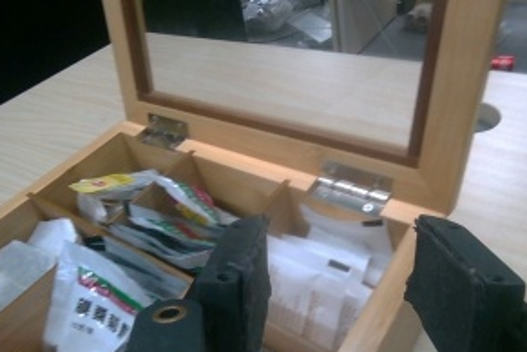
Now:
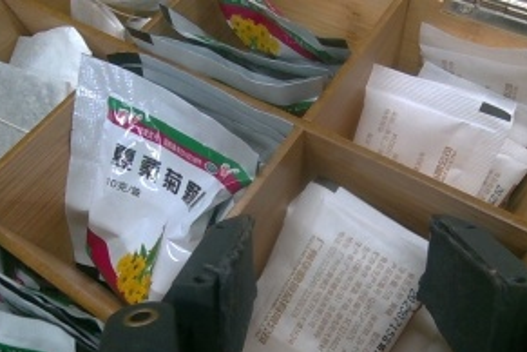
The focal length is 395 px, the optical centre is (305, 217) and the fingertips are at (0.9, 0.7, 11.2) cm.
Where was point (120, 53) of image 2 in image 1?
[92, 236]
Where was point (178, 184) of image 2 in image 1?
[116, 325]
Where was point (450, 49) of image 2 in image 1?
[322, 220]
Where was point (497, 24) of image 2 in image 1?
[343, 204]
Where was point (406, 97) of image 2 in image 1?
[285, 256]
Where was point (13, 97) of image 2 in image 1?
[23, 266]
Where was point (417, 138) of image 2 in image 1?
[293, 285]
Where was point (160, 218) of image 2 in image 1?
[103, 350]
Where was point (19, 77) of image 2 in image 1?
[29, 252]
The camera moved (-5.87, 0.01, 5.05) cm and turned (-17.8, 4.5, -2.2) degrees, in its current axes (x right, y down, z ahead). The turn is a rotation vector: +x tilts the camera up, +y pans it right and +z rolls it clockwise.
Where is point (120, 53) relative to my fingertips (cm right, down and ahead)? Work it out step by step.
Same point in image 1: (92, 236)
Lens distortion: small
Corrected for the turn = (92, 236) rotated by (17.8, -4.5, 2.2) degrees = (42, 99)
Parallax in x = 42 − 120 = -78 px
Pixels from centre = 42 − 305 = -263 px
Depth = (focal length × move right − pixels from centre × move ahead) / parallax = (395 × (-5.87) − (-263) × 5.05) / (-78) = (-2318.65 − (-1328.15)) / (-78) = -990.5 / (-78) = 12.7 cm
Right of the camera = (x − centre x) × depth / focal length = (120 − 305) × 12.7 / 395 = -5.9 cm
Down from the camera = (y − centre y) × depth / focal length = (53 − 217) × 12.7 / 395 = -5.3 cm
Offset = (right, down, depth) − fingertips = (-5.9, -5.3, 12.7) − (0.9, 0.7, 11.2) = (-6.8, -6.0, 1.5) cm
Between the fingers? no
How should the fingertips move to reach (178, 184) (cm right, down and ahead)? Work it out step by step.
Same point in image 1: (116, 325)
Lens distortion: small
Corrected for the turn = (116, 325) rotated by (17.8, -4.5, 2.2) degrees = (81, 194)
Parallax in x = 81 − 178 = -97 px
Pixels from centre = 81 − 305 = -224 px
Depth = (focal length × move right − pixels from centre × move ahead) / parallax = (395 × (-5.87) − (-224) × 5.05) / (-97) = (-2318.65 − (-1131.2)) / (-97) = -1187.45 / (-97) = 12.2 cm
Right of the camera = (x − centre x) × depth / focal length = (178 − 305) × 12.2 / 395 = -3.9 cm
Down from the camera = (y − centre y) × depth / focal length = (184 − 217) × 12.2 / 395 = -1.0 cm
Offset = (right, down, depth) − fingertips = (-3.9, -1.0, 12.2) − (0.9, 0.7, 11.2) = (-4.8, -1.7, 1.0) cm
Between the fingers? no
